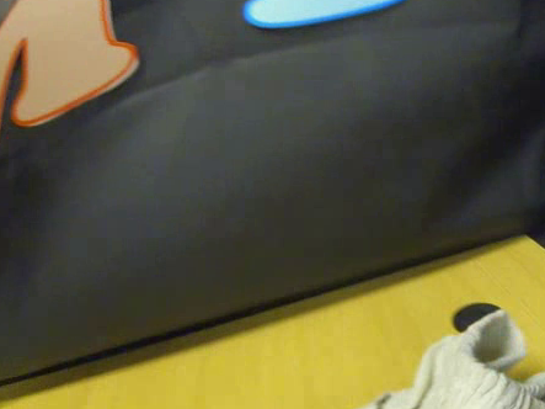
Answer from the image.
Along the viewing direction, how far away is the point at column 390, row 44 in centimetres?
Answer:
Approximately 33.1 cm
which is nearer, the point at column 231, row 14 or the point at column 399, row 319
Answer:
The point at column 231, row 14
How far does the camera sit from the point at column 427, row 48 in centimetres?
Answer:
Approximately 33.5 cm
Find the real distance, not the image one, between the point at column 379, row 154 and the point at column 250, row 386. I need it in centimetres.
Answer:
Approximately 27.6 cm
Work out how far the point at column 390, row 44 is from the point at column 445, row 206. I need it in centimetres.
Answer:
Approximately 20.9 cm
Roughly how far is the point at column 427, row 48 from the point at column 231, row 14 in the actual scene in centimetres?
Answer:
Approximately 18.6 cm
In this picture, how far from the camera is the point at column 445, row 206 in centimetres?
Answer:
Approximately 40.3 cm
what is distance of the point at column 379, row 154 to the camera
I need it in centimetres.
Answer:
Approximately 36.4 cm
